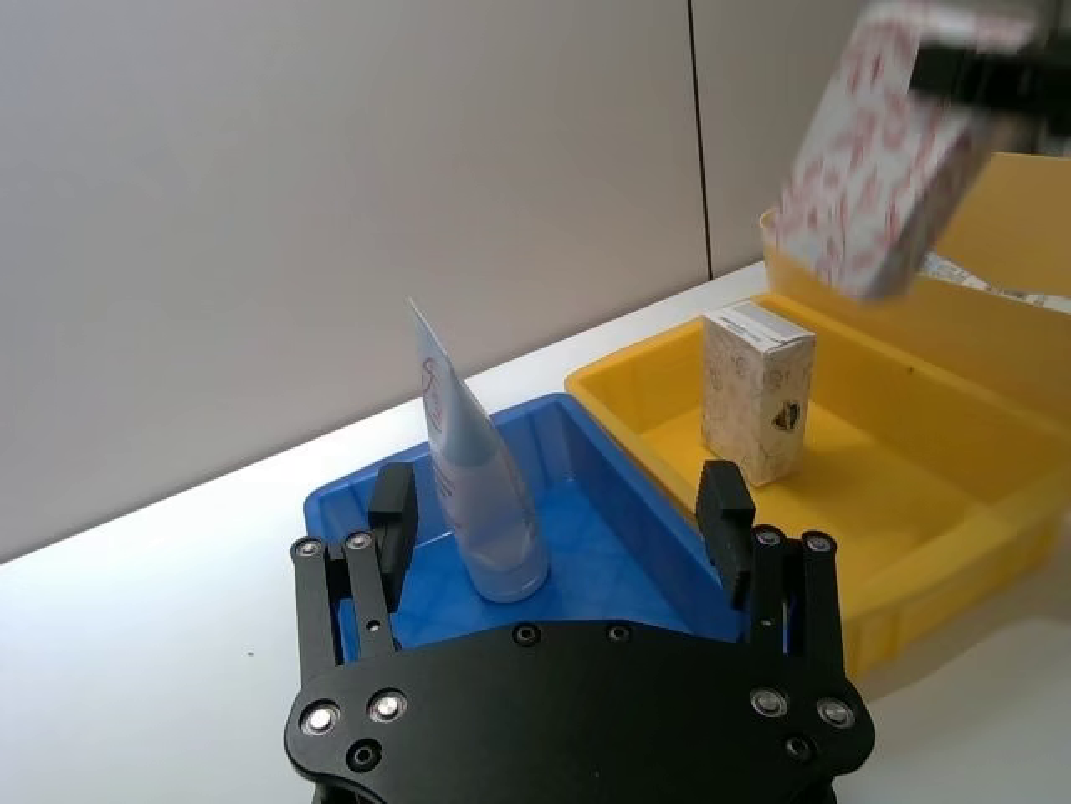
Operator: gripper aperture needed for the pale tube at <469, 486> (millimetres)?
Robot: 38 millimetres
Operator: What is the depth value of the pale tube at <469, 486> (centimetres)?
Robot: 32.1 centimetres
